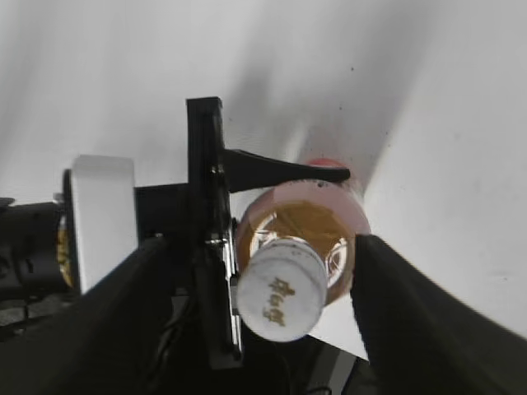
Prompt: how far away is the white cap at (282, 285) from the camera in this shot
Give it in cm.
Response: 11.9cm

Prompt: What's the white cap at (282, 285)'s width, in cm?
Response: 2.6cm

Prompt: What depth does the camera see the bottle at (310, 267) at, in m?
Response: 0.121m

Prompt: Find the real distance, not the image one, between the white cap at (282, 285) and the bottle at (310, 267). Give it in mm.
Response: 10mm

